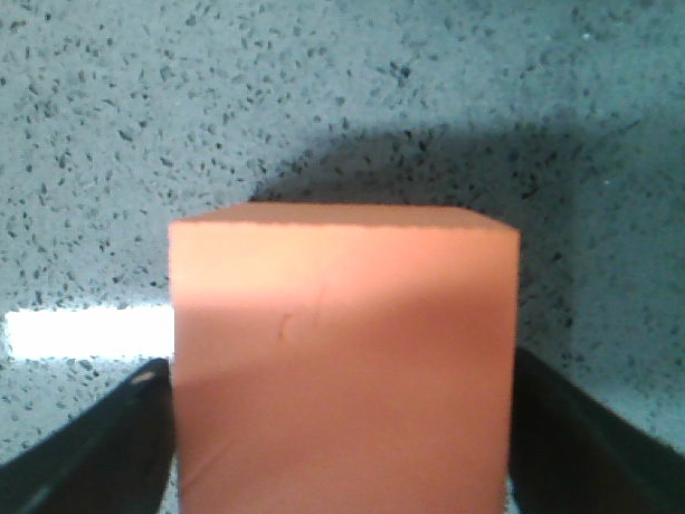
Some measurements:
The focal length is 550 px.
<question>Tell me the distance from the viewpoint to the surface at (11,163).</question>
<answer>0.152 m</answer>
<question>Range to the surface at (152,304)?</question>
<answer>0.157 m</answer>
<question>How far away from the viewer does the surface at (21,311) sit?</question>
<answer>0.158 m</answer>
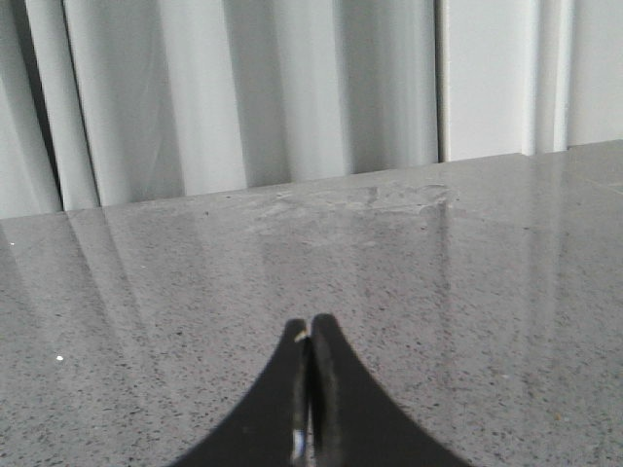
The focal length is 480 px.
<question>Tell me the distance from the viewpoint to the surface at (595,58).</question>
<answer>0.703 m</answer>
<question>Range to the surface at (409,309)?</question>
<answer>0.345 m</answer>
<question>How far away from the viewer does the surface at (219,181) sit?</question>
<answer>0.744 m</answer>
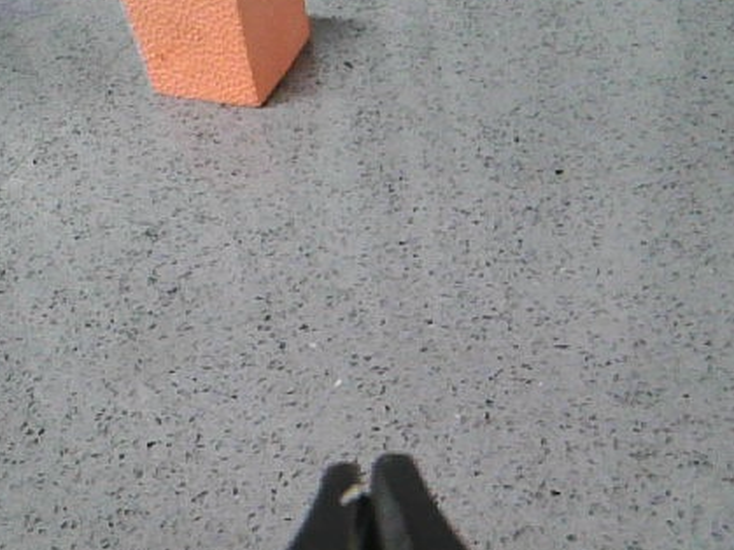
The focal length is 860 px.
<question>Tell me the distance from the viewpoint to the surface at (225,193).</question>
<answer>0.369 m</answer>
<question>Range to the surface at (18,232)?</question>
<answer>0.366 m</answer>
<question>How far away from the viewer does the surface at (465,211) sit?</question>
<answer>0.344 m</answer>
